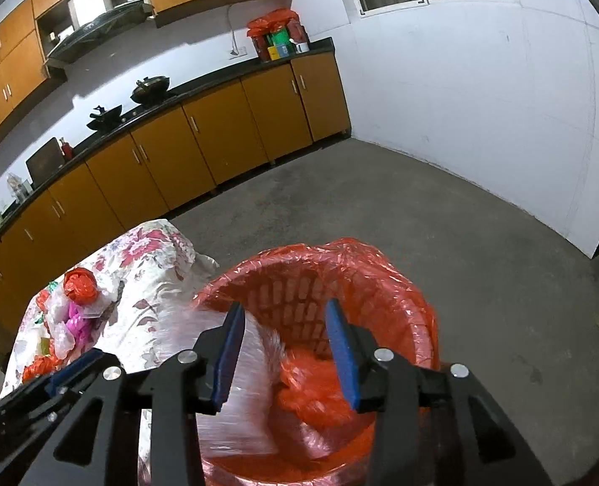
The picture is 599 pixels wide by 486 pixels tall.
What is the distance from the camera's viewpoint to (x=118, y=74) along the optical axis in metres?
1.357

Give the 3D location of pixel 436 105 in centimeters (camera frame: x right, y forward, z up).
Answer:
(74.3, 110.1, 73.0)

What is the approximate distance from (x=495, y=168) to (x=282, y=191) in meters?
1.223

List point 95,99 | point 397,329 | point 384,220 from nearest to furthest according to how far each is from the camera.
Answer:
point 397,329
point 384,220
point 95,99

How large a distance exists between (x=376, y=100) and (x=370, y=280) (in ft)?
5.385

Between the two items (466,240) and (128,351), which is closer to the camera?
(128,351)

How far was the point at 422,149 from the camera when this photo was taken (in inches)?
54.49

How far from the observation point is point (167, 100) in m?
1.303

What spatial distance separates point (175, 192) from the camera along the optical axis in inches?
63.10

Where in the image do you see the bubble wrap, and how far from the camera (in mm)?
(235, 405), 193 mm

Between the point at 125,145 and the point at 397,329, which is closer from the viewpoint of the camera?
the point at 397,329

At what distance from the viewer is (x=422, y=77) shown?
1.072 m

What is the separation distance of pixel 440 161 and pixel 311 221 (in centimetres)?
85.4

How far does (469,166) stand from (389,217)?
578 millimetres

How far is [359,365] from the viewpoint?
0.235ft

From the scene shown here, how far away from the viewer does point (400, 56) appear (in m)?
1.099

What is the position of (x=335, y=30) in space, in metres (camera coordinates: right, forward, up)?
(0.282, 1.368, 1.505)

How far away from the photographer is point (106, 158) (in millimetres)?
1261

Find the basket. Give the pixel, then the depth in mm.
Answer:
(408, 300), 231 mm

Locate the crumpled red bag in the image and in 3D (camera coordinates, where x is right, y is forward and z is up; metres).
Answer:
(316, 389), at (0.021, 0.262, -0.167)
